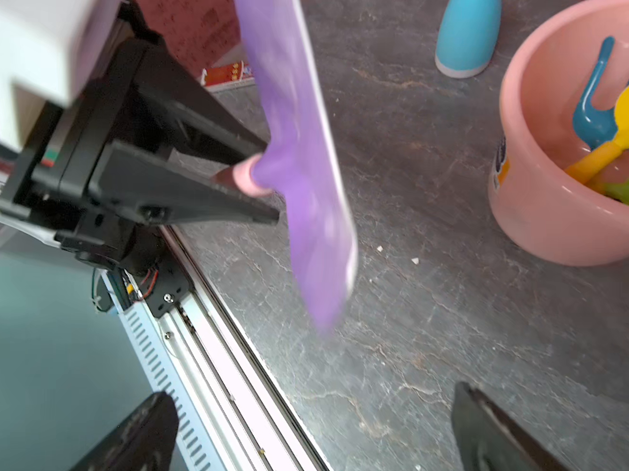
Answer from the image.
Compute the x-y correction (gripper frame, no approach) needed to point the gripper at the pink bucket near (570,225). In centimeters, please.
You'd move 22.5cm to the right and 3.7cm down.
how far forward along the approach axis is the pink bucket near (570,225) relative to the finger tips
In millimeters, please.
The pink bucket near (570,225): 191mm.
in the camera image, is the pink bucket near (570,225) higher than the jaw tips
Yes.
